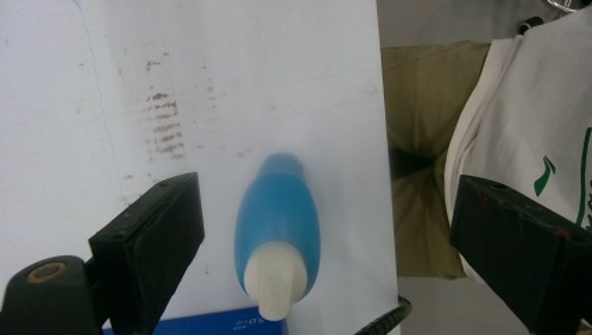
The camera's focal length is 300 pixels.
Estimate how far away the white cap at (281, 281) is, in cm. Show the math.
True size ~ 3.1 cm
Edges: (245, 281), (306, 281)
Size in pixels = 306 - 245 = 61 px
Depth = focal length * true size / size in pixels = 300 * 3.1 / 61 = 15.2 cm
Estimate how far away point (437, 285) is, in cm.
104.0
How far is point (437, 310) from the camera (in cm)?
105.4
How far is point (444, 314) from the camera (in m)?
1.057
